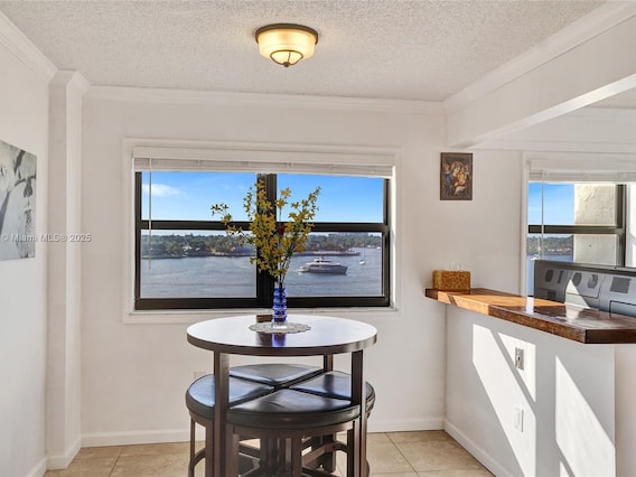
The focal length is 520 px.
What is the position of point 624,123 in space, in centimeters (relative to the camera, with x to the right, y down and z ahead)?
(232, -87, 400)

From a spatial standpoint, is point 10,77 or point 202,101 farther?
point 202,101

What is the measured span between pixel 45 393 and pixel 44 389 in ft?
0.12

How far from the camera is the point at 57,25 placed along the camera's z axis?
242 cm

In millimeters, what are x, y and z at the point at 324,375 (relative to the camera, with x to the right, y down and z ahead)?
(32, 739, 2804)

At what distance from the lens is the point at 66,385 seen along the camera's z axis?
10.3 ft

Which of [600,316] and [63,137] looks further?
[63,137]

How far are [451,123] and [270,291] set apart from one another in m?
1.79

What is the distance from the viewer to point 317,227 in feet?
12.5

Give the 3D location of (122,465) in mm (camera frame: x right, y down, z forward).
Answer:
(-1204, 1396, 3175)

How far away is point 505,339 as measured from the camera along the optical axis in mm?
3048

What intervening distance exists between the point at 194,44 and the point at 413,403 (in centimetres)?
285

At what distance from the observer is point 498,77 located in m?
3.09

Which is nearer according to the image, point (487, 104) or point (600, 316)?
point (600, 316)

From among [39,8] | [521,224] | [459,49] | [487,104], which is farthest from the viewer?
[521,224]

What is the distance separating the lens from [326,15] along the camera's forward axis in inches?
90.6

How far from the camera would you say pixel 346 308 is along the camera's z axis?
3793 millimetres

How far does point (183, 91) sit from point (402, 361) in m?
2.45

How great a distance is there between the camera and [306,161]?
3677 millimetres

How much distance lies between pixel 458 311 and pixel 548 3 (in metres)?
2.12

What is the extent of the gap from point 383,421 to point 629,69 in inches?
107

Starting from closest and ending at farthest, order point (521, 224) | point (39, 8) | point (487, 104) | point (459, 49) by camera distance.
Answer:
point (39, 8), point (459, 49), point (487, 104), point (521, 224)

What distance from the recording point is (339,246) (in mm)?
3882
